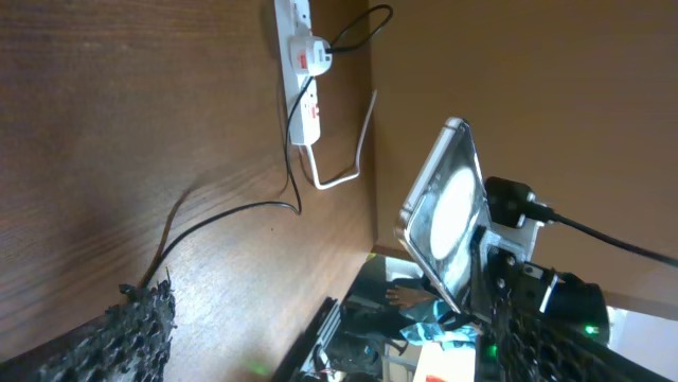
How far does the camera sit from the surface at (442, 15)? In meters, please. 0.740 meters
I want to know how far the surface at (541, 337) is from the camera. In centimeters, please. 7.9 centimeters
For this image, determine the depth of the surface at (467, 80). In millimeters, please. 758 millimeters
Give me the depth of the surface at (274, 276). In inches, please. 20.1 inches
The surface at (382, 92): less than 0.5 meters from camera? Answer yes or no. no
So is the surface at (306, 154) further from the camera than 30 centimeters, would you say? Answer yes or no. yes
